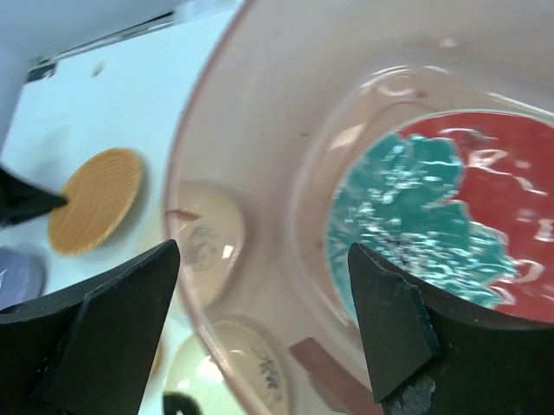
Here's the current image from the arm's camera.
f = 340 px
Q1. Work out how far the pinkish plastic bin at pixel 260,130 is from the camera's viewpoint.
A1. It's roughly 42.2 centimetres from the lens.

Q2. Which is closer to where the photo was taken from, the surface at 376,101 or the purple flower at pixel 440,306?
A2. I can't spot any purple flower.

